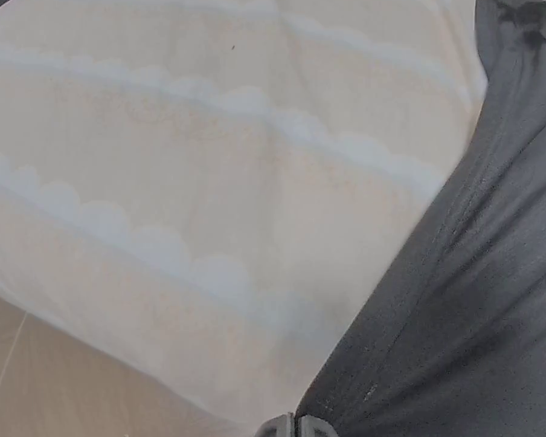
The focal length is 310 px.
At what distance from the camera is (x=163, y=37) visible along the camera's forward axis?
0.17 meters

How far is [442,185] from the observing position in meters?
0.13

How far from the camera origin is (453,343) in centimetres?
10.1

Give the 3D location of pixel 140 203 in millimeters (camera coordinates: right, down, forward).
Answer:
(-55, -7, 127)

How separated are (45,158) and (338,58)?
16.0 cm

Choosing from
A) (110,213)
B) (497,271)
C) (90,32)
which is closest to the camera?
(497,271)

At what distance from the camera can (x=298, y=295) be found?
4.39 inches

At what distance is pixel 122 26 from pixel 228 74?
95 mm

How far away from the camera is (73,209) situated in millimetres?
130

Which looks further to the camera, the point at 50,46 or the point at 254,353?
the point at 50,46

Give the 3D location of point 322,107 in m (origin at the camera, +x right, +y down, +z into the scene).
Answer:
(0.023, -0.053, 0.145)

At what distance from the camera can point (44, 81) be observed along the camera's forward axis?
164 millimetres

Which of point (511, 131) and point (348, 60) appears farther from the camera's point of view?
point (348, 60)

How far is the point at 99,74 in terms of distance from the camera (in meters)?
0.16

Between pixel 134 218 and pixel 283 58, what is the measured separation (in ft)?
0.36

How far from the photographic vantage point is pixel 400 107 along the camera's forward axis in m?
0.15

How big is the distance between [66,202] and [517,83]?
24.2 cm

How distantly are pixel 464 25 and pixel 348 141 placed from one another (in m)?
0.14

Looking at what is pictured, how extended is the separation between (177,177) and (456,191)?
0.378 ft

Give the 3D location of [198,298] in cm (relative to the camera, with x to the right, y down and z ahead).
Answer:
(-2.8, 3.0, 11.4)

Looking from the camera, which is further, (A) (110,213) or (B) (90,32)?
(B) (90,32)

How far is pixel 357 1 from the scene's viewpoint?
18.5cm

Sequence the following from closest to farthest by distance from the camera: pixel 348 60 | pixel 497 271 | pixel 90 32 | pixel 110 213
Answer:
pixel 497 271, pixel 110 213, pixel 348 60, pixel 90 32
